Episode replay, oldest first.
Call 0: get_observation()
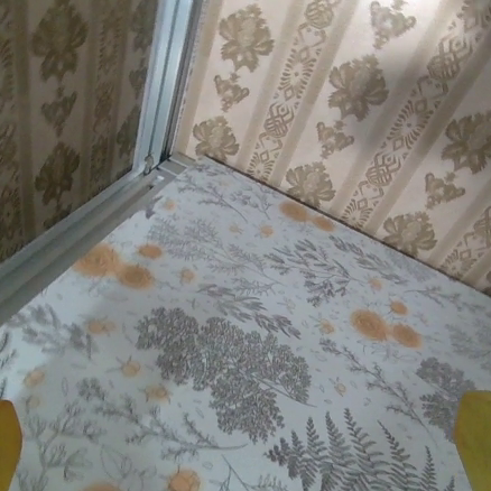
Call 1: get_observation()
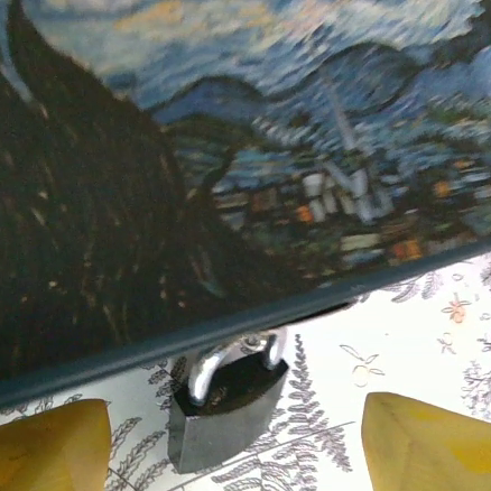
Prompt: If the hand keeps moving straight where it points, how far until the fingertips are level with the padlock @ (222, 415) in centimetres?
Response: 0.9 centimeters.

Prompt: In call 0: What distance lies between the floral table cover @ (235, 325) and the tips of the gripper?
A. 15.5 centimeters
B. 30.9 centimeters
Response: B. 30.9 centimeters

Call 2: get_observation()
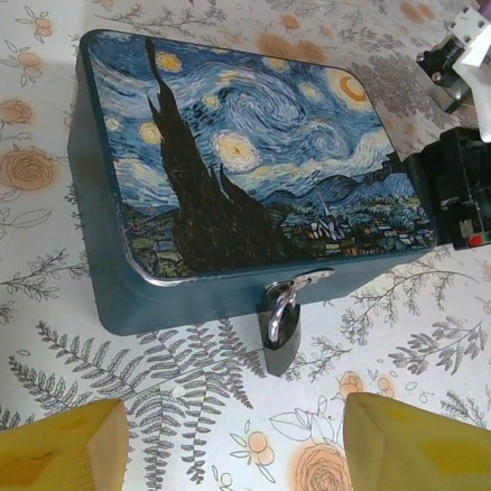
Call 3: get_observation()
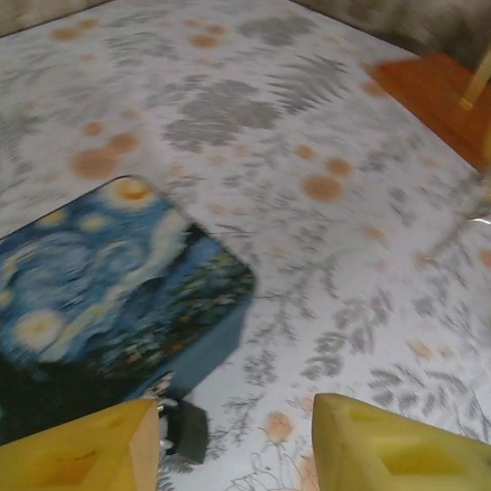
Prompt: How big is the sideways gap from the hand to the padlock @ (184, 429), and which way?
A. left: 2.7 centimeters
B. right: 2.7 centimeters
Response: A. left: 2.7 centimeters

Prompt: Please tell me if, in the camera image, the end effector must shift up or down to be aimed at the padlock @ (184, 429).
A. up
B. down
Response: B. down

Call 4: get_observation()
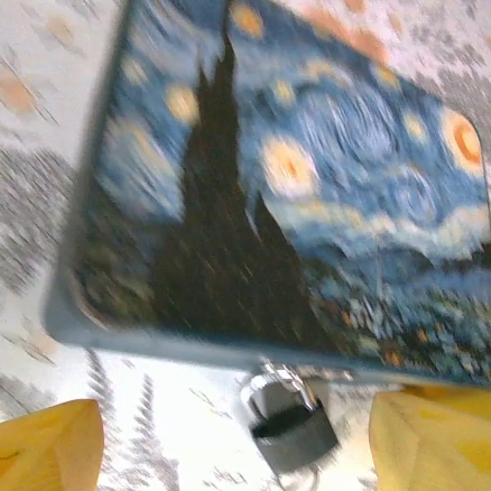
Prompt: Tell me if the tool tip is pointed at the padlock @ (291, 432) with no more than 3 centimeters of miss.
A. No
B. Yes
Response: A. No

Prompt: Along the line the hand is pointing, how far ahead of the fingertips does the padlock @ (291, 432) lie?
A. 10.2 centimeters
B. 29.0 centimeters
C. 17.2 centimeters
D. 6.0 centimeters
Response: D. 6.0 centimeters

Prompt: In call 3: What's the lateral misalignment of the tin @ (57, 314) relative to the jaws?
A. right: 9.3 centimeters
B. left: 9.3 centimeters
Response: B. left: 9.3 centimeters

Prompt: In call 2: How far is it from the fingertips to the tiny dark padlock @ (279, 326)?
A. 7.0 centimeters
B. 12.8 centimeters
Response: B. 12.8 centimeters

